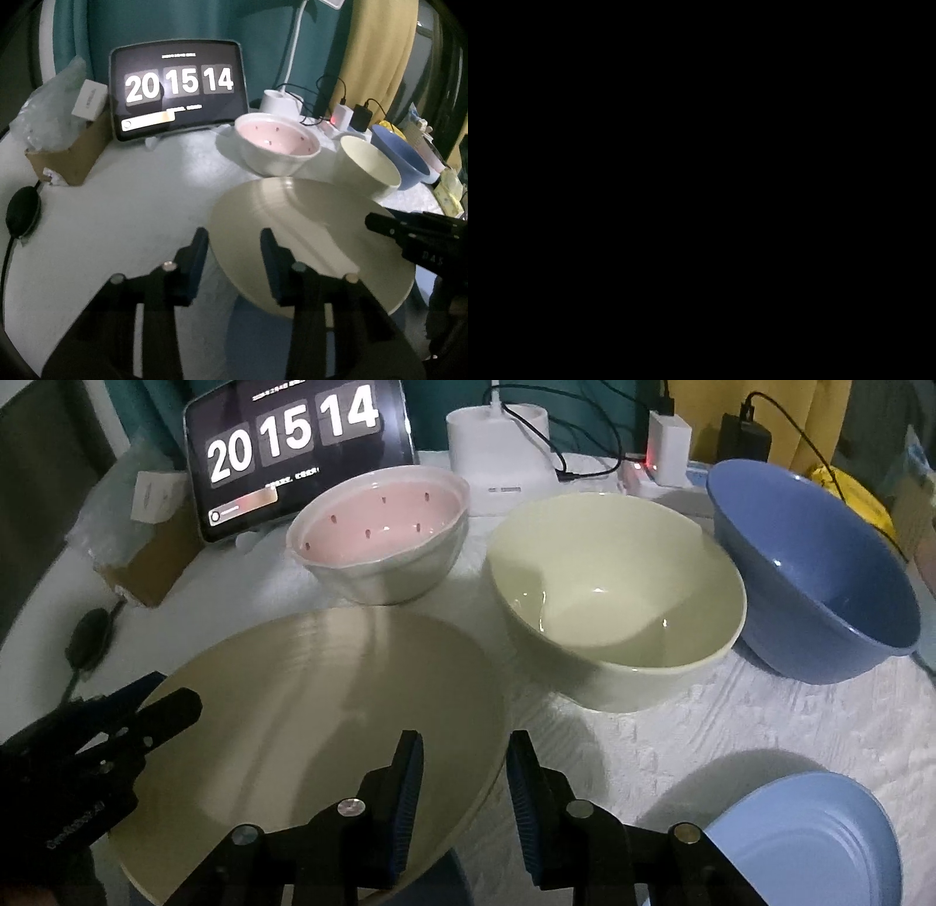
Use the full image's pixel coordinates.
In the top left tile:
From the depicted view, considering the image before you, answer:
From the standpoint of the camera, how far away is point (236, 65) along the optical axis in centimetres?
28.6

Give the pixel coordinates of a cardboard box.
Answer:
[70,158]

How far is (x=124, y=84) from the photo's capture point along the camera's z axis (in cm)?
21.5

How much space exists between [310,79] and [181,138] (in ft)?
1.098

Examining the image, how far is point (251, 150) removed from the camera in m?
0.204

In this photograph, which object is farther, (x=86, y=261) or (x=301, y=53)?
(x=301, y=53)

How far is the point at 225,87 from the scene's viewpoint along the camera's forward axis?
29.1cm

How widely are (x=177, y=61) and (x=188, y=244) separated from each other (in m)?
0.288

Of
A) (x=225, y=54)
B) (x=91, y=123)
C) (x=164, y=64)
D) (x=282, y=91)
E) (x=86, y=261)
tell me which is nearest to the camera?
(x=86, y=261)

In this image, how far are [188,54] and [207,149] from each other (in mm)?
183

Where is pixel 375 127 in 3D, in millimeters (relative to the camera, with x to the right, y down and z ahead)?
(295, -126, 266)

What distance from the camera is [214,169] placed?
0.798 ft

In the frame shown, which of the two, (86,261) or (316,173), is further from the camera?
(316,173)

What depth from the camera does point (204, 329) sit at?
0.111m

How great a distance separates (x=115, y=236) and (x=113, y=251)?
0.056 ft

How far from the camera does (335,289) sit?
0.063 meters

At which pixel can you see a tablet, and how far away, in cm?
(178, 87), 25.8 cm

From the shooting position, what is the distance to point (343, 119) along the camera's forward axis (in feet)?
1.079

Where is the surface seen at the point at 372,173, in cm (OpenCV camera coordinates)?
(24.8, -2.7, 24.6)
